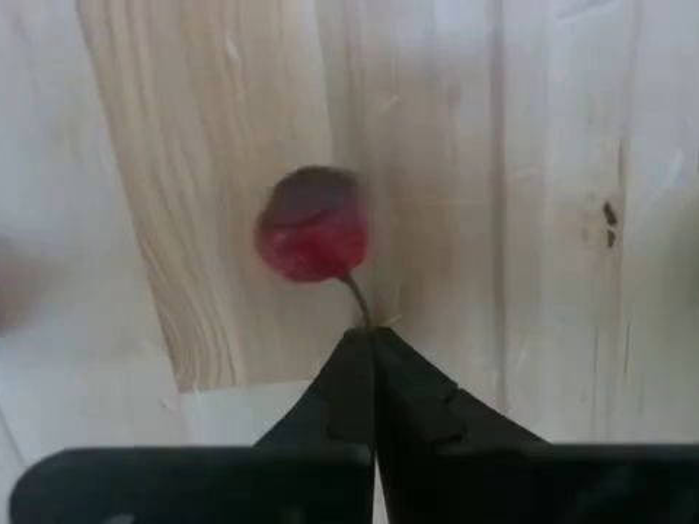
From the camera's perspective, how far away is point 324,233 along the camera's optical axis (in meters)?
0.091

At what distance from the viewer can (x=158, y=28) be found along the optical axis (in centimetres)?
8.6

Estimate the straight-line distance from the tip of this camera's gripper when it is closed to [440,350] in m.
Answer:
0.017

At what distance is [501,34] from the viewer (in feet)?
0.298

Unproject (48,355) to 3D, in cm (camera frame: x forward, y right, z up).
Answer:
(10.4, -6.9, -2.2)

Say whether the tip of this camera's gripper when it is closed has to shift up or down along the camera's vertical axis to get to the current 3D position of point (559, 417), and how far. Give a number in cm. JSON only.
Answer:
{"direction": "down", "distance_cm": 1.9}

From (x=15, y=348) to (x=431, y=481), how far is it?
0.097m

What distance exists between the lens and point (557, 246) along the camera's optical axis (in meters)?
0.105

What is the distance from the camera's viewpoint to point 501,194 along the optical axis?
0.330 ft

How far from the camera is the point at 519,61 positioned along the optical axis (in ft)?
0.304

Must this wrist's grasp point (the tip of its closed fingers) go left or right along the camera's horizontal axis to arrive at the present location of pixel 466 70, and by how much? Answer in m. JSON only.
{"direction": "right", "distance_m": 0.018}

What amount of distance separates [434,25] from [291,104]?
3.0 cm

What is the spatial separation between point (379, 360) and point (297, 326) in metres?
0.026

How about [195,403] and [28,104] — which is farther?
[195,403]

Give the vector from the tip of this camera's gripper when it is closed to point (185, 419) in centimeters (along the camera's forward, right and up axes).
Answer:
(0.3, -4.4, -1.9)

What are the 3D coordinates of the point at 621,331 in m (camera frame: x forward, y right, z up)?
(0.113, 0.063, -0.016)

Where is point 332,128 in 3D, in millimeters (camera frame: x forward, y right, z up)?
(94, -3, 26)

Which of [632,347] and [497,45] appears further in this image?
[632,347]

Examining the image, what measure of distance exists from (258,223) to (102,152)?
1.34 inches

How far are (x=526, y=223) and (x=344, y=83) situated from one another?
0.048 metres

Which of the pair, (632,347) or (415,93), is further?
(632,347)

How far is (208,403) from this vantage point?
0.111 m

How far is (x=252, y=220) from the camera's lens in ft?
0.322

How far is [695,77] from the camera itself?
96 millimetres
